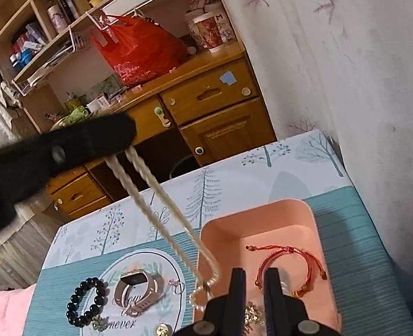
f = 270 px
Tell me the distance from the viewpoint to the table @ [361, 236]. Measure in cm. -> 24.5 centimeters
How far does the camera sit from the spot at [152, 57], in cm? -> 103.6 centimeters
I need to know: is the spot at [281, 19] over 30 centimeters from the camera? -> yes
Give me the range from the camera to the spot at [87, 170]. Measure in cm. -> 117.2 centimeters
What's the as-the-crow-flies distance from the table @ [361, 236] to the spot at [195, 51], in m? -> 1.216 meters
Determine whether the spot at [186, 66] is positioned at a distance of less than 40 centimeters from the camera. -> no
